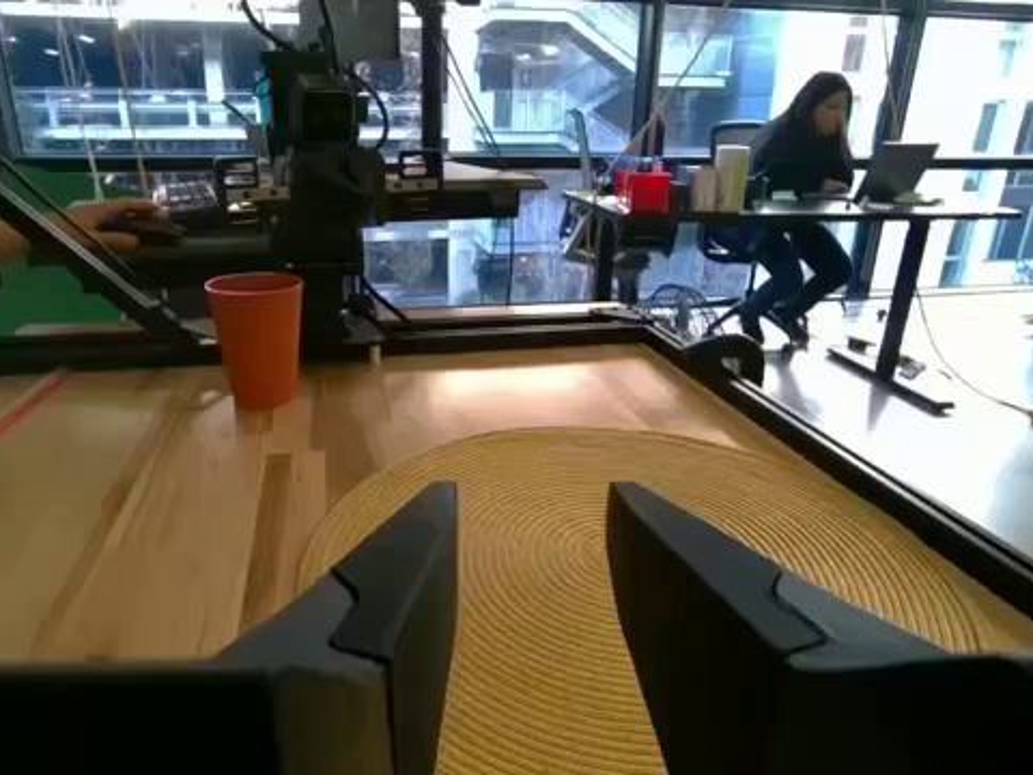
<question>What's the actual width across the red cup at [255, 300]? Measure in cm.</question>
<answer>6.5</answer>
<question>If you stretched a string from the round placemat at [545, 713] straight to the red cup at [255, 300], how long would it be? Measure in cm.</question>
<answer>40.4</answer>
